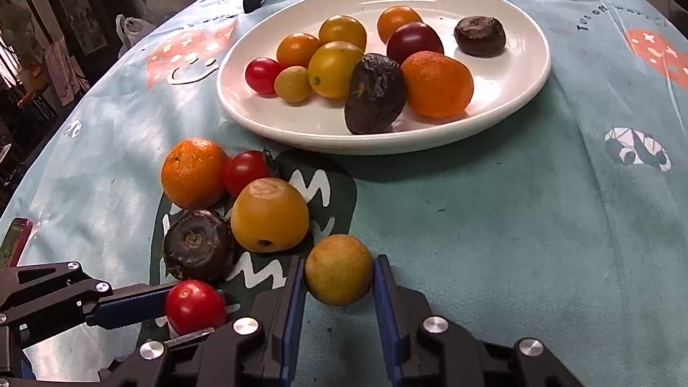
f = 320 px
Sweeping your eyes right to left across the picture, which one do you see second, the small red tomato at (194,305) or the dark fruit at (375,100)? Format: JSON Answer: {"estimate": "the small red tomato"}
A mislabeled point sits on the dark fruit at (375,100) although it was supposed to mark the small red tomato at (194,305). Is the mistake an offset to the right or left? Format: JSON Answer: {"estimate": "right"}
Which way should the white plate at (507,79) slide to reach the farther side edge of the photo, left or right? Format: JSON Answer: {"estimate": "left"}
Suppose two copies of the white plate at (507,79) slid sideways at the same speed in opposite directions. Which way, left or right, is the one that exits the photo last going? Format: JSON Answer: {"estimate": "left"}
